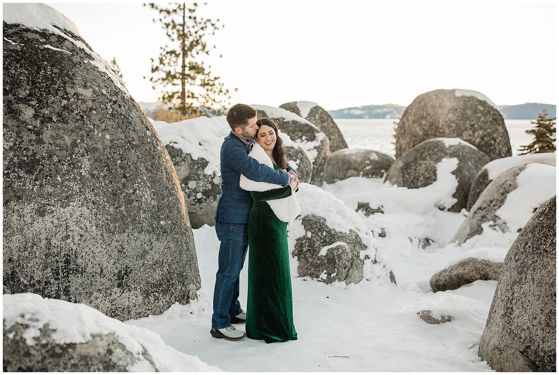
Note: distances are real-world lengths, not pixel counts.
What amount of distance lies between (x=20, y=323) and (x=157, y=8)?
58.6 feet

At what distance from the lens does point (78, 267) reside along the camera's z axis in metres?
3.05

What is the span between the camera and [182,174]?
5.67m

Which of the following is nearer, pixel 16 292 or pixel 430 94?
pixel 16 292

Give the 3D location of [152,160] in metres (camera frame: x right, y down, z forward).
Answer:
(-1.12, -0.24, 3.54)

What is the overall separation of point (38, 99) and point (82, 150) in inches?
18.2

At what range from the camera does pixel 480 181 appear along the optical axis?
8352 mm

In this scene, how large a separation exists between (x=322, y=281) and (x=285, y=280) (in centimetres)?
146

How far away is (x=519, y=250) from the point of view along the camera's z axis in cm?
291

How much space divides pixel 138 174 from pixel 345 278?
2738 millimetres

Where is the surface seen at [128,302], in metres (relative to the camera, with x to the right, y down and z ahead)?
(-1.24, 0.95, 3.31)

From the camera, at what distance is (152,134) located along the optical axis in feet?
12.0

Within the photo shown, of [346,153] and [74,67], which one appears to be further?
[346,153]

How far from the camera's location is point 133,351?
5.65 ft

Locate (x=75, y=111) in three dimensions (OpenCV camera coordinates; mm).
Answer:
(-1583, -590, 3123)

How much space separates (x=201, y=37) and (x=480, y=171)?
13263 millimetres

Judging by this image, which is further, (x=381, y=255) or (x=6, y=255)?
(x=381, y=255)

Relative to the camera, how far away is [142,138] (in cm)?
350

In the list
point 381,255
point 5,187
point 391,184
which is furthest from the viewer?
point 391,184

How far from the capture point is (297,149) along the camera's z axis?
7.13 metres

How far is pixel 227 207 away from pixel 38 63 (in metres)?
1.82

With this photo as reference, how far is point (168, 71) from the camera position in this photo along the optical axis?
17.4 m

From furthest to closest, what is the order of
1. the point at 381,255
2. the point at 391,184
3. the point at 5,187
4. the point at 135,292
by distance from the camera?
the point at 391,184 → the point at 381,255 → the point at 135,292 → the point at 5,187
